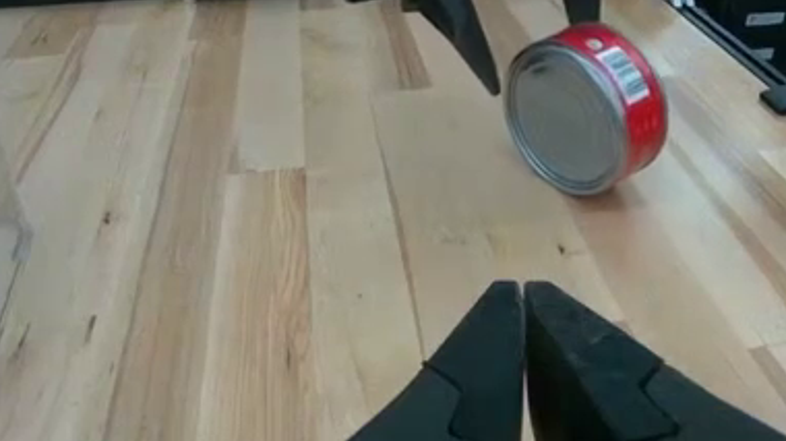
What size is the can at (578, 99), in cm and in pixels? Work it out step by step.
True size ≈ 7.9 cm
Edge pixels: (541, 40), (628, 177)
Size in the image = √((628 − 541)² + (177 − 40)²) = 162 px
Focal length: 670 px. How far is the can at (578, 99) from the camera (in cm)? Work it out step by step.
Distance = focal length × true size / size in the image = 670 × 7.9 / 162 = 32.7 cm
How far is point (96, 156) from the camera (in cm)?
39.1
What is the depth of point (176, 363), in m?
0.271
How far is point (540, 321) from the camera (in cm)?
8.8
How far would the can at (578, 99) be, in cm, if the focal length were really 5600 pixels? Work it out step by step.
Distance = focal length × true size / size in the image = 5600 × 7.9 / 162 = 273.1 cm
